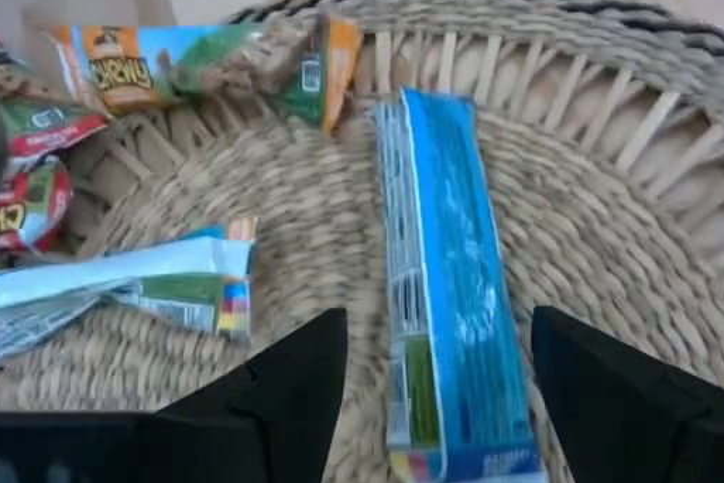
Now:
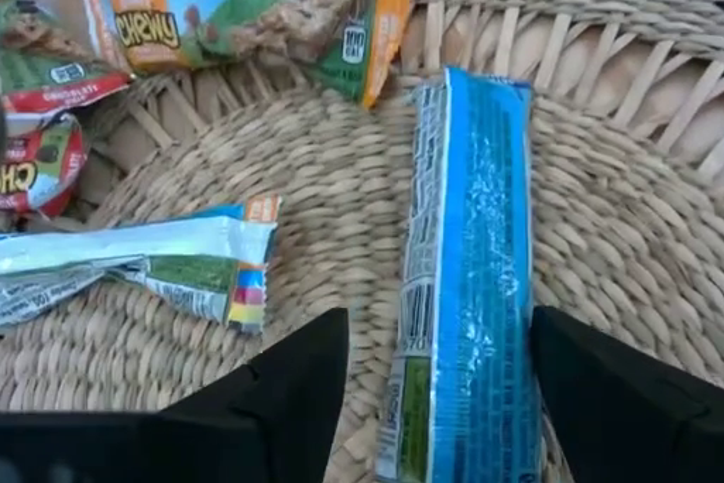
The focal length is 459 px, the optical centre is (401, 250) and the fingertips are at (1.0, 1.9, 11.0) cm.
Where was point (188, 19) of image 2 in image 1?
[159, 62]
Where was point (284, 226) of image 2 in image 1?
[262, 242]
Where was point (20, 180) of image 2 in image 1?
[10, 220]
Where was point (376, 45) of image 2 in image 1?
[331, 75]
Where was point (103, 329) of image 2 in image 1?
[101, 351]
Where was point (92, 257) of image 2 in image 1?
[87, 283]
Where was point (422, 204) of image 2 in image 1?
[394, 207]
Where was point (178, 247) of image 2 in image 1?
[167, 268]
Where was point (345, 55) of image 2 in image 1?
[304, 86]
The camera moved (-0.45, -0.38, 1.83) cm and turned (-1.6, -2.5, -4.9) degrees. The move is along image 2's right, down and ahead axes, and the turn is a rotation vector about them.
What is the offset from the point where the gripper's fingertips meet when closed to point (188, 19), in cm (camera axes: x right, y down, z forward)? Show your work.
Match in image 1: (159, 62)
Lens distortion: small
With the camera's turn undone = (159, 62) rotated by (1.6, 2.5, 4.9) degrees = (198, 32)
Shift in y = 32 - 19 = 13 px
Pixels from centre = 32 - 250 = -218 px
Depth = (focal length · move down - pixels from centre · move ahead) / shift = (459 · (-0.38) - (-218) · 1.83) / 13 = (-174.42 - (-398.94)) / 13 = 224.52 / 13 = 17.3 cm
Right of the camera ≈ -8.2 cm
Down from the camera ≈ -8.8 cm
Offset = (right, down, depth) - fingertips = (-8.2, -8.8, 17.3) - (1.0, 1.9, 11.0) = (-9.2, -10.7, 6.3) cm
Would closing now pinch that exact spot? no
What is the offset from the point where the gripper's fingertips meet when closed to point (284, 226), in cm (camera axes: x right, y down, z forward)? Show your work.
Match in image 1: (262, 242)
Lens distortion: small
With the camera's turn undone = (262, 242) rotated by (1.6, 2.5, 4.9) degrees = (285, 218)
Shift in y = 218 - 226 = -8 px, too small to triangulate
Estimated depth ≈ 15.4 cm
Right of the camera = (x - centre x) · depth / focal length = (284 - 401) · 15.4 / 459 = -3.9 cm
Down from the camera = (y - centre y) · depth / focal length = (226 - 250) · 15.4 / 459 = -0.8 cm
Offset = (right, down, depth) - fingertips = (-3.9, -0.8, 15.4) - (1.0, 1.9, 11.0) = (-4.9, -2.7, 4.4) cm
Would closing now pinch that exact spot? no
